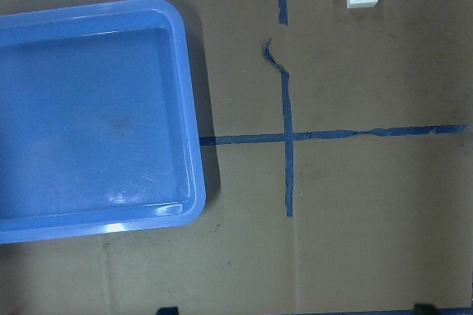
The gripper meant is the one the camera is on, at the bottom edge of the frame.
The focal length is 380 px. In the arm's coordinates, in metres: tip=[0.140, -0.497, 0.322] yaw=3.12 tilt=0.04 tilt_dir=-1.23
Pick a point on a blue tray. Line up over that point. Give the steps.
Blue tray: at (100, 143)
Where the gripper would land: (279, 203)
Gap right in the image ≈ -0.224 m
Gap up in the image ≈ 0.081 m
Image right, in the arm's axes = (cos(yaw), sin(yaw)) = (cos(3.12), sin(3.12)) = (-1.000, 0.022)
Image up, in the arm's axes = (-sin(yaw), cos(yaw)) = (-0.022, -1.000)
Move = gap right * image right + gap up * image up = -0.224 * (-1.000, 0.022) + 0.081 * (-0.022, -1.000) = (0.222, -0.086) m
New position = tip + move = (0.140, -0.497) + (0.222, -0.086) = (0.362, -0.583) m
Distance to move = sqrt(0.222^2 + (-0.086)^2) = 0.238 m
Lined up to begin with (within 0.02 m)? 0.238 >= 0.02, so no
